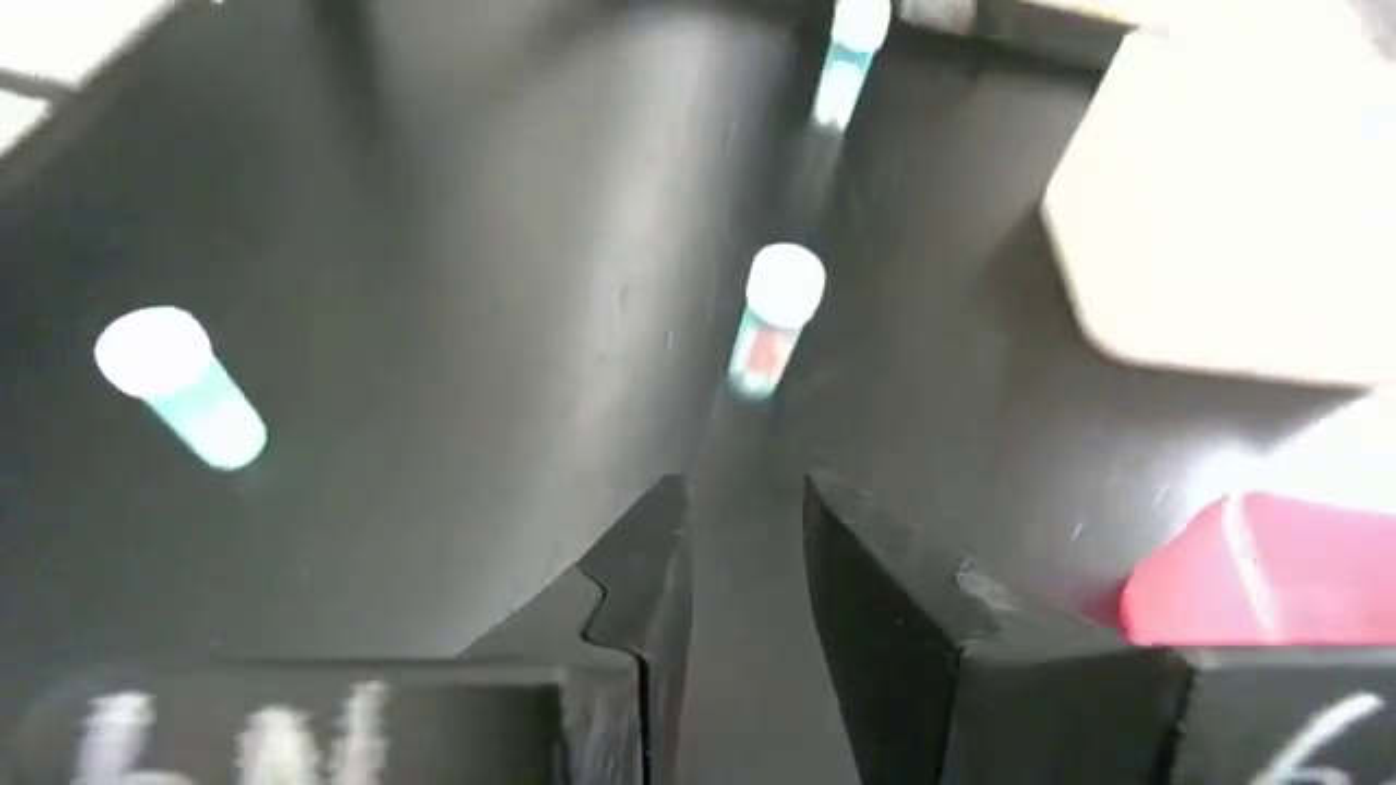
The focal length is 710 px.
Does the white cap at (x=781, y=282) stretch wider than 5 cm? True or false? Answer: false
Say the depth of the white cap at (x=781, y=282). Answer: 25.5 cm
